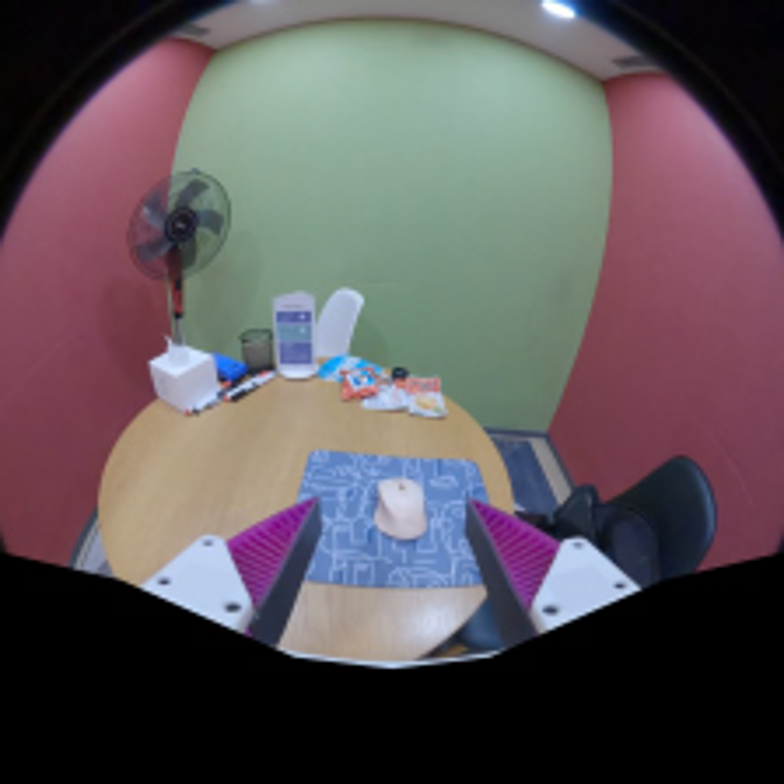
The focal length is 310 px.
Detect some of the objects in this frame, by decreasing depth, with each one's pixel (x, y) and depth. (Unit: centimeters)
white chair: [334, 330]; 117.8 cm
black electric fan: [183, 222]; 77.0 cm
colorful snack packet: [418, 386]; 75.1 cm
colorful snack packet: [358, 383]; 70.4 cm
colorful snack packet: [390, 397]; 70.4 cm
colorful snack packet: [432, 404]; 69.7 cm
black mesh pen holder: [257, 344]; 68.8 cm
white display sign: [292, 313]; 67.4 cm
white tissue box: [190, 383]; 55.3 cm
beige computer mouse: [400, 512]; 38.5 cm
blue patterned mouse pad: [351, 551]; 36.2 cm

